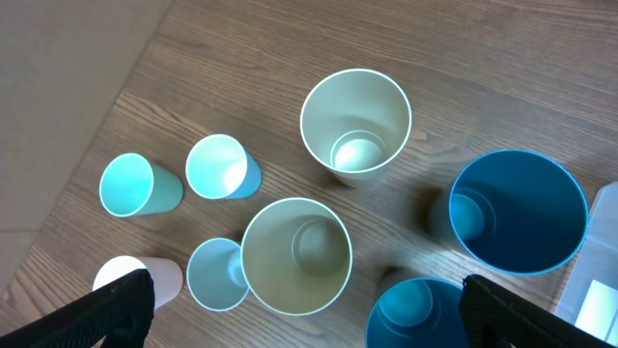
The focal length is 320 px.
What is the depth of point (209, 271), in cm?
37.6
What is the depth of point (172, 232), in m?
0.45
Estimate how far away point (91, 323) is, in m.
0.07
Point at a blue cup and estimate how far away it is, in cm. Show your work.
Pixel: (140, 188)
Edges: (136, 154), (143, 213)
Span in the image = √((143 − 136)² + (213 − 154)²) = 59 px
Physical span ≈ 7.5 cm
Distance from the camera = focal length × physical span / span in the image = 320 × 7.5 / 59 = 40.7 cm
